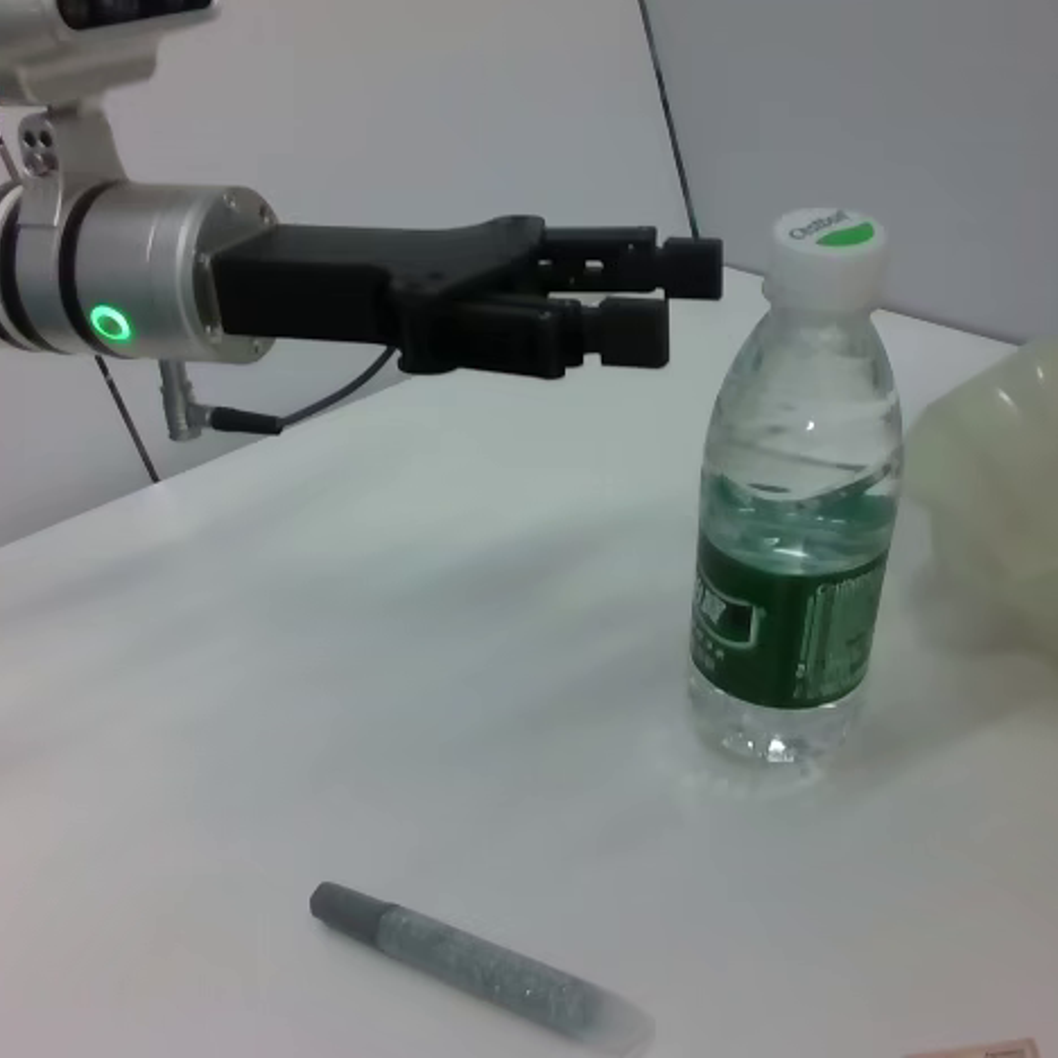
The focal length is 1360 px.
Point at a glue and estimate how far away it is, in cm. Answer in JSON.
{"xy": [473, 964], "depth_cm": 39.8}
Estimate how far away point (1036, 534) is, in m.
0.524
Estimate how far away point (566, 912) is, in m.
0.421
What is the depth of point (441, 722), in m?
0.532
